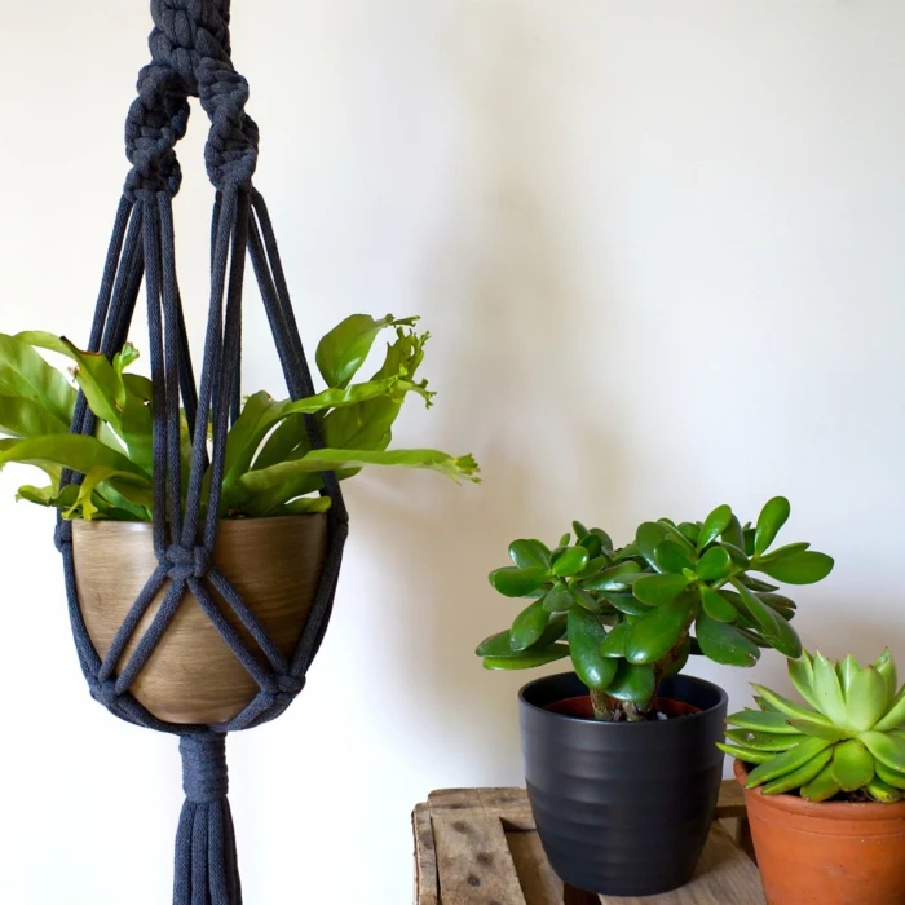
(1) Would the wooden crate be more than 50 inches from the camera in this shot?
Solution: No.
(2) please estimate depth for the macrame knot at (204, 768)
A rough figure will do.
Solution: 32 inches.
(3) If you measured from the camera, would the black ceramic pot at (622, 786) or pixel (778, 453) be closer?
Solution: The black ceramic pot at (622, 786).
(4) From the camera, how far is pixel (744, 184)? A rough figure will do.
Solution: 40 inches.
